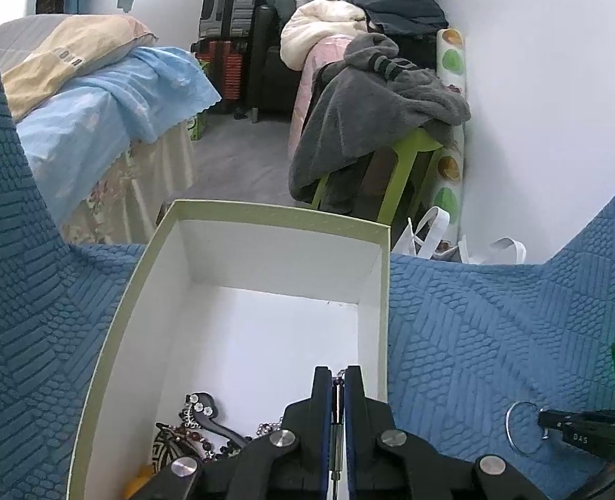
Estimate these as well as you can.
### Which of the spot at pixel x=381, y=353 and the spot at pixel x=279, y=219 is the camera farther from?
the spot at pixel x=279, y=219

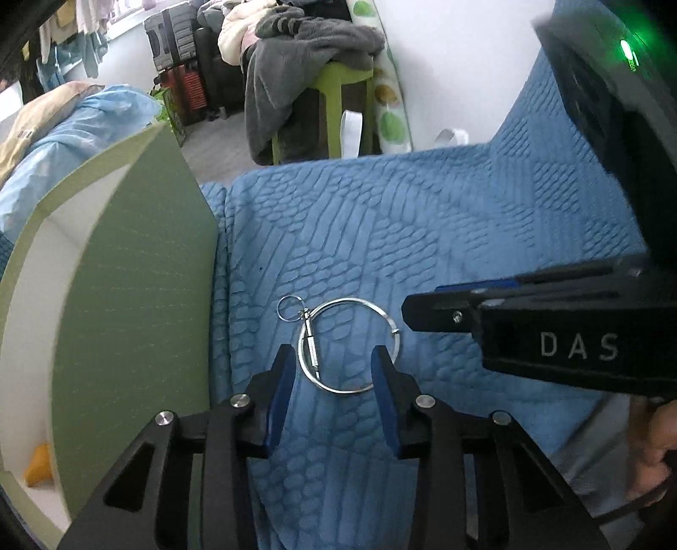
### Which of the spot at pixel x=218, y=184 and the spot at pixel x=276, y=372 is the camera farther from?
the spot at pixel x=218, y=184

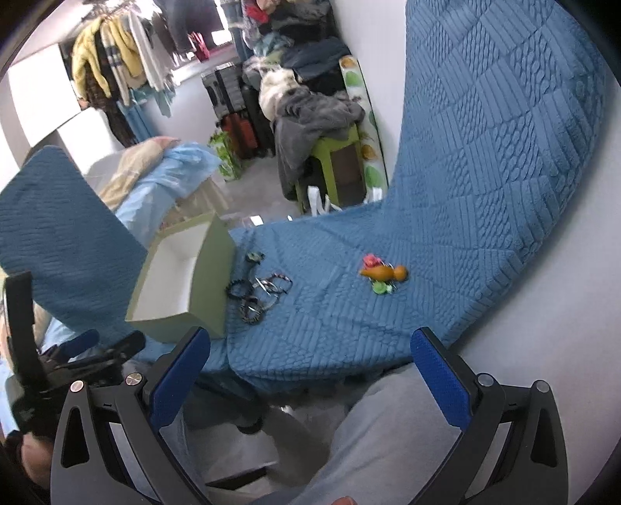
### Which of the spot at pixel x=389, y=244 and the spot at pixel x=274, y=148 is the camera farther from?
the spot at pixel x=274, y=148

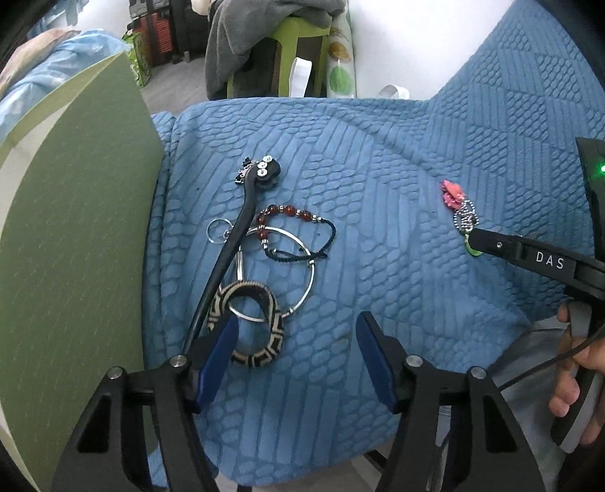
### Which of the spot at pixel x=272, y=242 and the spot at pixel x=298, y=151 is the camera farther from?
the spot at pixel x=298, y=151

